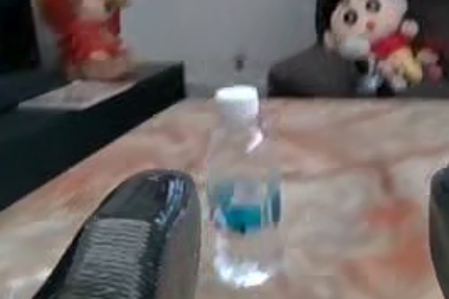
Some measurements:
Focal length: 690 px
**Compute the real length of the bottle.**
Approximately 0.141 metres

**Looking at the picture, what's the actual width of the bottle?**
Approximately 0.050 metres

**Find the distance between the bottle and the camera.**
Approximately 0.465 metres

